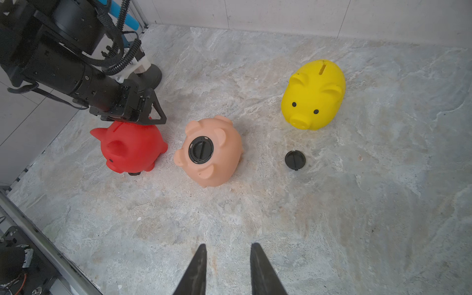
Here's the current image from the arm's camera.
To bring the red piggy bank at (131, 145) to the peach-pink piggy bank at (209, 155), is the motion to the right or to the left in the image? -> Right.
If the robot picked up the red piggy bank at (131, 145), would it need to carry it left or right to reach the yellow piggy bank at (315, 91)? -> Right.
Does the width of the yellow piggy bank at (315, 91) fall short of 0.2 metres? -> Yep.
